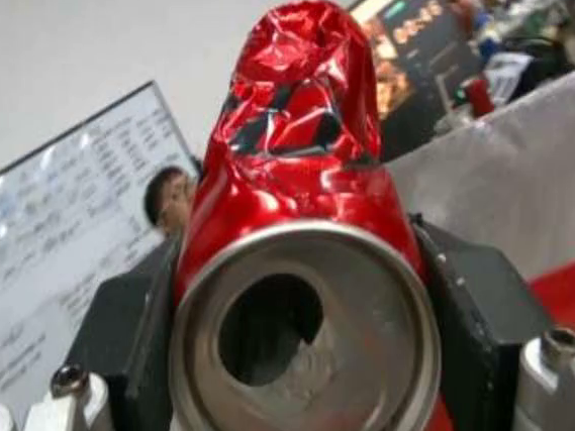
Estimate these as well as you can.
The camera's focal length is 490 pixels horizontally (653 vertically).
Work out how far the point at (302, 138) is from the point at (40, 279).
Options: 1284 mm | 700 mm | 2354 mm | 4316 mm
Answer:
2354 mm
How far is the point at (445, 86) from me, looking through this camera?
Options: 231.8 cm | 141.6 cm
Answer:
141.6 cm
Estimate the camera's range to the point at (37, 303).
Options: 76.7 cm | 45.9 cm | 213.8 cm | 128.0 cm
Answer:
213.8 cm
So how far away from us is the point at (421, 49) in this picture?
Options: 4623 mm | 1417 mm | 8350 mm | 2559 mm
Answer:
1417 mm
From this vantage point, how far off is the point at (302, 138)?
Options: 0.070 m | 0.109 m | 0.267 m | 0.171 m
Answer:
0.109 m
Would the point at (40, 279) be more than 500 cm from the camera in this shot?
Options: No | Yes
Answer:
No
